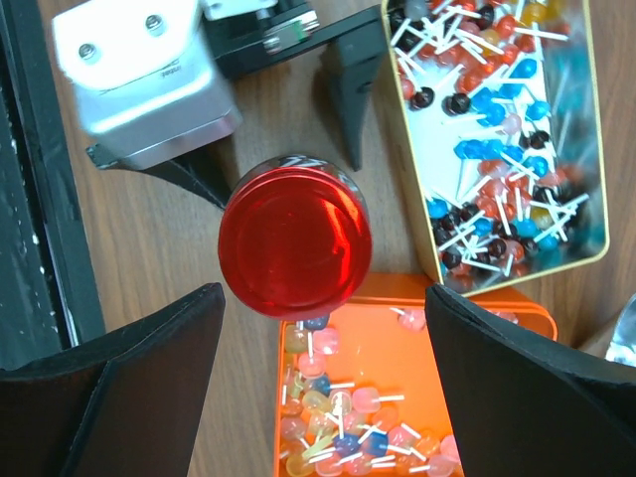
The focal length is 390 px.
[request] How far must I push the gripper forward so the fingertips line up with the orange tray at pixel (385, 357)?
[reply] 50 millimeters.
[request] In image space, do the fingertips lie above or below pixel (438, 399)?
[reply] Above.
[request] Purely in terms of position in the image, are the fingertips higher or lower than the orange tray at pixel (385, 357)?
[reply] Higher.
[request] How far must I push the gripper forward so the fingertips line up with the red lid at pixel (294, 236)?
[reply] 17 millimeters.
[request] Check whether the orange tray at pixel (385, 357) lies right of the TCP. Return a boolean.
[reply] True
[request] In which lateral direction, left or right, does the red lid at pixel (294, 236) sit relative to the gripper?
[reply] Left.
